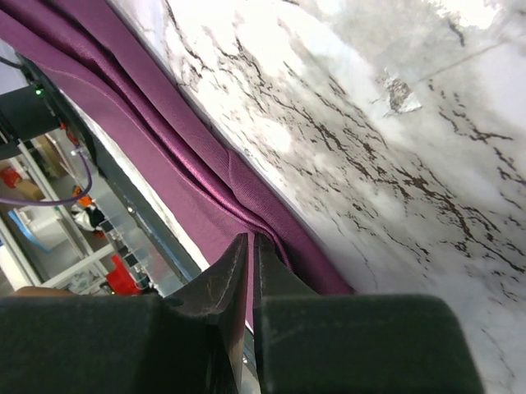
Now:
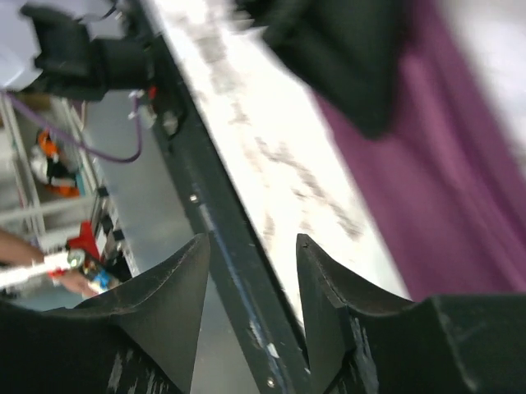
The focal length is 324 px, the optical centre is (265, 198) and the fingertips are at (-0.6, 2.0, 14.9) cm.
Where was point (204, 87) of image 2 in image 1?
[78, 108]
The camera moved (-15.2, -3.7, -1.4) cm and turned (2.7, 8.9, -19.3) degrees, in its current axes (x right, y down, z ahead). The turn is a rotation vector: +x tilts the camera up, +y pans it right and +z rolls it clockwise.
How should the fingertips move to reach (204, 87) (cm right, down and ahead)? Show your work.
In image 1: (78, 108)
Lens distortion: small
Without the rotation = (78, 108) rotated by (-2.7, -8.9, 19.3) degrees = (52, 46)
Shift in x = 52 - 204 = -152 px
Pixels from centre = 52 - 265 = -213 px
Depth = (focal length * move right - pixels from centre * move ahead) / shift = (324 * (-15.2) - (-213) * (-1.4)) / (-152) = (-4924.8 - 298.2) / (-152) = -5223 / (-152) = 34.4 cm
Right of the camera ~ -6.5 cm
Down from the camera ~ -11.9 cm
From the fingertips = (right, down, depth) - fingertips = (-6.5, -11.9, 34.4) - (-0.6, 2.0, 14.9) = (-5.9, -13.9, 19.5) cm
Between the fingers? no
